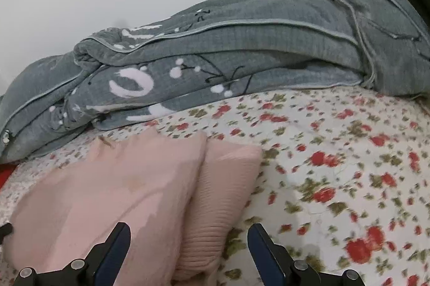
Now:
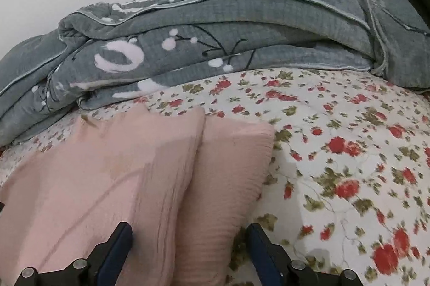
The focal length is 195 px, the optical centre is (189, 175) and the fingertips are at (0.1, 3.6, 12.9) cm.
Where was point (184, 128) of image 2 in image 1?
[189, 151]
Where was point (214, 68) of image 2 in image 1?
[216, 94]
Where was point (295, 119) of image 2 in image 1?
[283, 138]
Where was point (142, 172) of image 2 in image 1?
[153, 190]
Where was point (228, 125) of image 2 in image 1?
[226, 147]
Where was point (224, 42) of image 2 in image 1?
[224, 70]
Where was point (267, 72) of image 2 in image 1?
[262, 96]
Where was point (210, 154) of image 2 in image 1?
[209, 172]
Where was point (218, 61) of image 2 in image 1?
[219, 87]
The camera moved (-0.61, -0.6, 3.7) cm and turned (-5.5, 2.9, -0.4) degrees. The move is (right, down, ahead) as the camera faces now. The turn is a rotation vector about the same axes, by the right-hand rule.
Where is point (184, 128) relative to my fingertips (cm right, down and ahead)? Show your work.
Same point in image 1: (189, 151)
Lens distortion: small
Corrected for the turn = (189, 151) rotated by (5.5, -2.9, 0.4) degrees = (179, 132)
Shift in x = 179 − 184 = -5 px, too small to triangulate
Depth ≈ 18.5 cm
Right of the camera = (x − centre x) × depth / focal length = (184 − 189) × 18.5 / 195 = -0.5 cm
Down from the camera = (y − centre y) × depth / focal length = (128 − 175) × 18.5 / 195 = -4.5 cm
From the fingertips = (right, down, depth) − fingertips = (-0.5, -4.5, 18.5) − (0.1, 3.6, 12.9) = (-0.6, -8.1, 5.6) cm
Would closing now pinch that exact spot? no
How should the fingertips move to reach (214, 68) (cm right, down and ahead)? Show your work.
Same point in image 1: (216, 94)
Lens distortion: too large to triangulate
Depth ≈ 26.5 cm
Right of the camera ≈ 3.8 cm
Down from the camera ≈ -16.4 cm
From the fingertips = (right, down, depth) − fingertips = (3.8, -16.4, 26.5) − (0.1, 3.6, 12.9) = (3.7, -20.0, 13.6) cm
Would closing now pinch that exact spot? no
